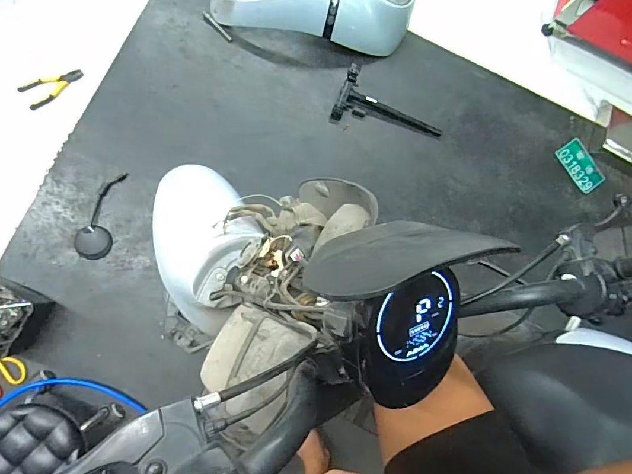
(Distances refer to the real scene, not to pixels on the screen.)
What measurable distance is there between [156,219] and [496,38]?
1.573 m

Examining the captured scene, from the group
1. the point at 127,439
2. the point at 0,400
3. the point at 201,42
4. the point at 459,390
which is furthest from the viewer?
the point at 201,42

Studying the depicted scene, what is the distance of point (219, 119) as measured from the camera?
1.354 metres

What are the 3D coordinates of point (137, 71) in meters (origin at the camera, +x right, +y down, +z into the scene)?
(-0.586, -0.545, 1.302)

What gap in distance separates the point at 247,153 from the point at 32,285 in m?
0.780

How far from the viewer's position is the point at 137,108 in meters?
1.278

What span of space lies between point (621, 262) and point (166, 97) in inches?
51.62

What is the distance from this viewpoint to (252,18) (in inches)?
51.29

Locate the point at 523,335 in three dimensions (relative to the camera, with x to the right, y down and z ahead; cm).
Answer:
(47.8, 22.6, 91.3)

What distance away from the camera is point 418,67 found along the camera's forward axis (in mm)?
1416

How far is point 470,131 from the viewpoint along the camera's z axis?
55.54 inches

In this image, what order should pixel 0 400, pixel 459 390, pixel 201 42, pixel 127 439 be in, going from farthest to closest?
pixel 201 42, pixel 0 400, pixel 459 390, pixel 127 439

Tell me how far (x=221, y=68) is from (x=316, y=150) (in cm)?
42.4

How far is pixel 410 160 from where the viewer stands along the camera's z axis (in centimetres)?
140.8

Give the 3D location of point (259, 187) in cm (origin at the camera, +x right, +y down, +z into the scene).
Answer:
(-19.8, -17.5, 139.6)

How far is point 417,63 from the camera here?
55.71 inches

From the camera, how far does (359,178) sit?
1384mm

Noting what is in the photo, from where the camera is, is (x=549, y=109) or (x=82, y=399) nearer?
(x=82, y=399)

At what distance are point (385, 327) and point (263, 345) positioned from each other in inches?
8.81

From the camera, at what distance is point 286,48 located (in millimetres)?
1402

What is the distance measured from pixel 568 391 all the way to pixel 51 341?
4.316ft

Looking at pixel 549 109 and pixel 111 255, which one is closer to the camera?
pixel 111 255

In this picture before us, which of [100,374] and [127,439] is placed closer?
[127,439]
